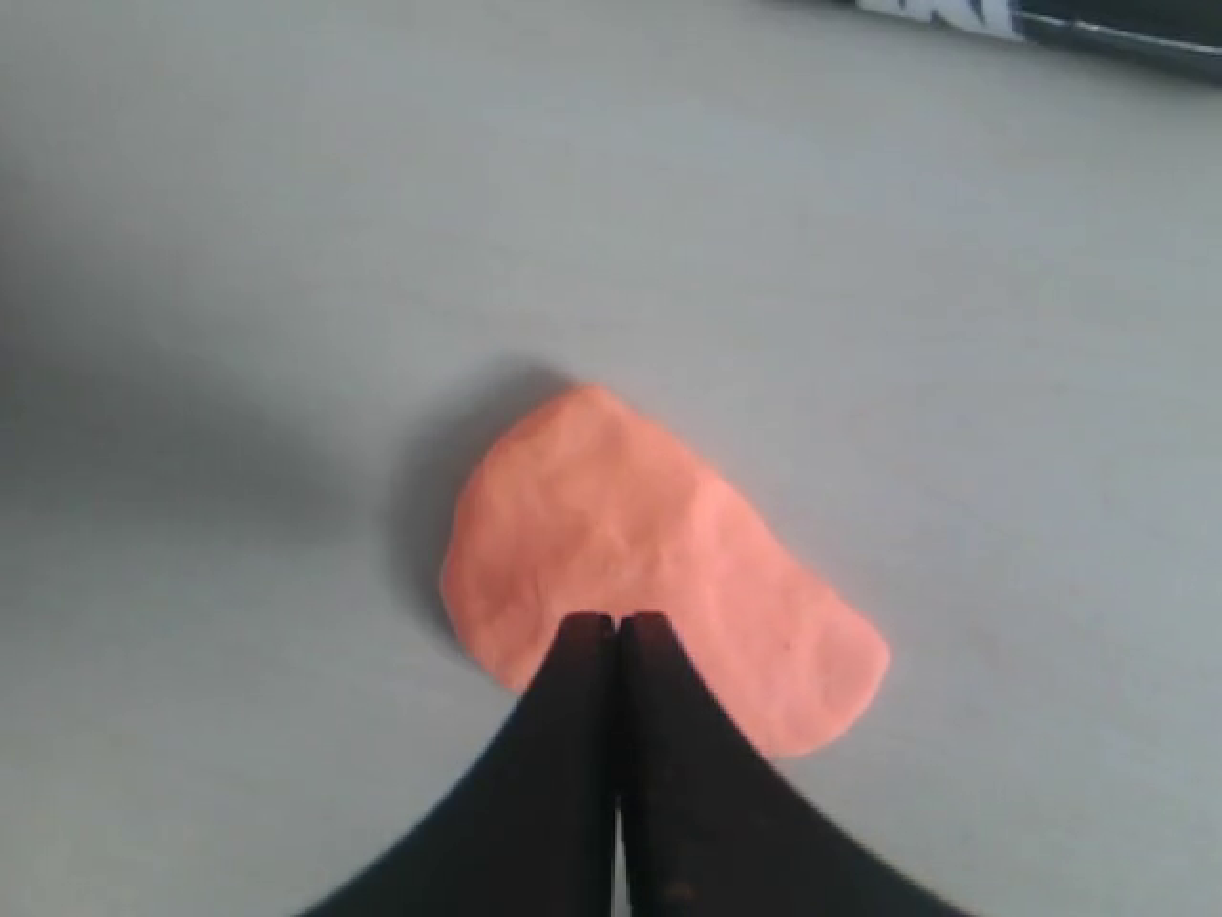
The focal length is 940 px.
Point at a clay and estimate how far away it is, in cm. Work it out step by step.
Position in the image: (587, 511)
Edge pixels: (478, 468), (813, 748)
Size in pixels = sqrt((813 - 478)**2 + (748 - 468)**2) = 437 px
Physical size ~ 7.0 cm
Distance = focal length * physical size / size in pixels = 940 * 7.0 / 437 = 15.1 cm
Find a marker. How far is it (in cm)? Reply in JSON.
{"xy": [1165, 33], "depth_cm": 13.2}
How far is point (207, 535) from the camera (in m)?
0.162
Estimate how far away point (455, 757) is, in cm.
16.2
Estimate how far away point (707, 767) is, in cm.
8.1
